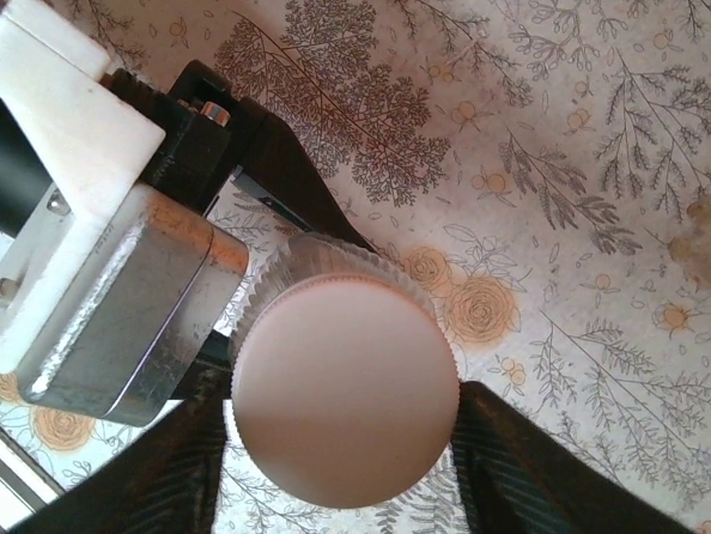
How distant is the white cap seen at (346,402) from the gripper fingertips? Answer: roughly 0.3 in
